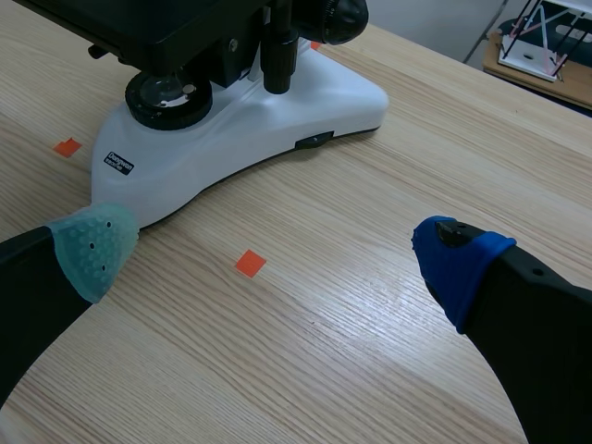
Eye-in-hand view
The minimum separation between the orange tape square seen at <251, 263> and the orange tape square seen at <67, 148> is 197 mm.
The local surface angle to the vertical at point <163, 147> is 70°.
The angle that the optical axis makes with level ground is 59°.
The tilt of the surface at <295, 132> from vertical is 6°.
